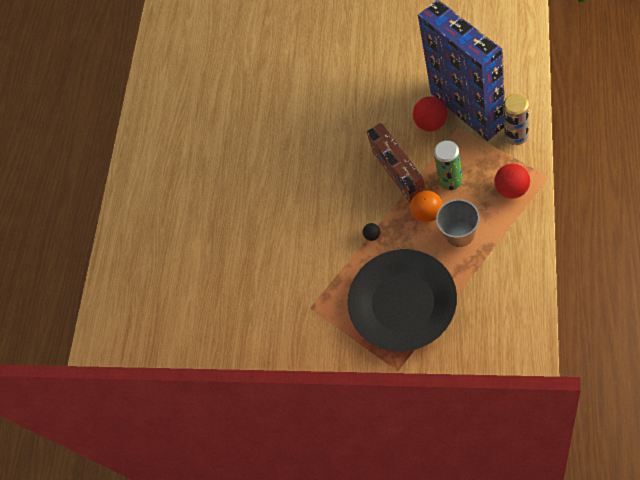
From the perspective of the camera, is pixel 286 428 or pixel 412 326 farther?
pixel 412 326

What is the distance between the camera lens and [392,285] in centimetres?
191.3

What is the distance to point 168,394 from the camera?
148.9cm

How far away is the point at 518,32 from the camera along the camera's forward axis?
2135 millimetres

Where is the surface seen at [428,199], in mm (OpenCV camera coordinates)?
(235, -88, 1917)

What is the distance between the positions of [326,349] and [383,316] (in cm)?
14.0

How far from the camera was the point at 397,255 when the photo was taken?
75.80 inches

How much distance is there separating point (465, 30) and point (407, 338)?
64.6 centimetres

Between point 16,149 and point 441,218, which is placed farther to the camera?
point 16,149

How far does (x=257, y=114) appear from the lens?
2.190 metres

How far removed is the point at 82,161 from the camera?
10.446 feet

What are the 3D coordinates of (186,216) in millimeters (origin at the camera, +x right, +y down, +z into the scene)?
(-317, -56, 2105)

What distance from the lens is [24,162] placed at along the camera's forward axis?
10.621ft

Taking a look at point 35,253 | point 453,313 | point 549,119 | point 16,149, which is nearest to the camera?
point 453,313

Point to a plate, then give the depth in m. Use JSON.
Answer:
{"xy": [402, 300], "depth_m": 1.893}

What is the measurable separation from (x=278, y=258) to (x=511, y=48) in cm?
75.3

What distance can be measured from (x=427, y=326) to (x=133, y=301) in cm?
67.9

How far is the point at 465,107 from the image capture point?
6.532ft

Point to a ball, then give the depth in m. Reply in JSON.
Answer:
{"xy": [371, 231], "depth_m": 1.942}
